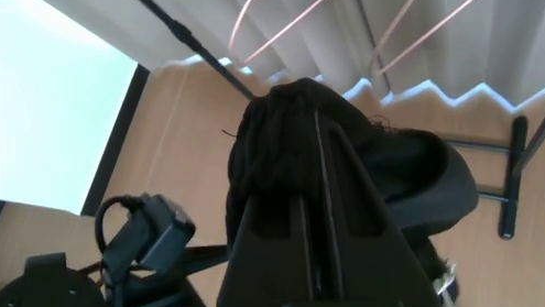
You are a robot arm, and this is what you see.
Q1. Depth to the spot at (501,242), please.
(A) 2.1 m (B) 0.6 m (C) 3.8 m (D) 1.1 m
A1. (D)

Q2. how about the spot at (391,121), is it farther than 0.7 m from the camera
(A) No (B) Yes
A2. (B)

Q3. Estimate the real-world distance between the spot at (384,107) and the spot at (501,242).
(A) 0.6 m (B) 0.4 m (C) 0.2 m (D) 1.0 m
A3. (A)

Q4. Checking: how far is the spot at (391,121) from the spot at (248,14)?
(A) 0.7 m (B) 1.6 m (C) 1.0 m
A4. (A)

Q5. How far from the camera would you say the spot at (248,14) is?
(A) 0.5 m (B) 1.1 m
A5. (B)

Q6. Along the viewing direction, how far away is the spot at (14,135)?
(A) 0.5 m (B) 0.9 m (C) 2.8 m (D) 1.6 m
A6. (D)

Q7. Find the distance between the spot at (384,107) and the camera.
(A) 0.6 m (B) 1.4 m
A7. (B)

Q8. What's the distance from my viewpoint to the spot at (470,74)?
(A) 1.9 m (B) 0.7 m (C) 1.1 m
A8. (C)

